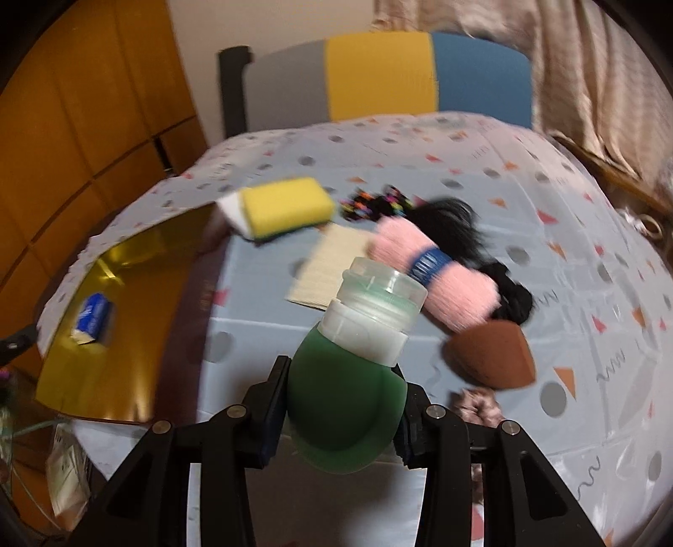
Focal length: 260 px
### Give me the range from the camera to the green silicone bottle located at x=348, y=400. No need to be exact. Spell it out.
Three inches

### How far is the tablecloth located at x=546, y=210 from where the picture was taken? No need to be exact. Spell it out.
Eleven inches

### depth of the spot at x=442, y=200
No need to be exact. Spell it out.
Ten inches

### depth of the spot at x=186, y=250
No need to be exact. Spell it out.
Thirteen inches

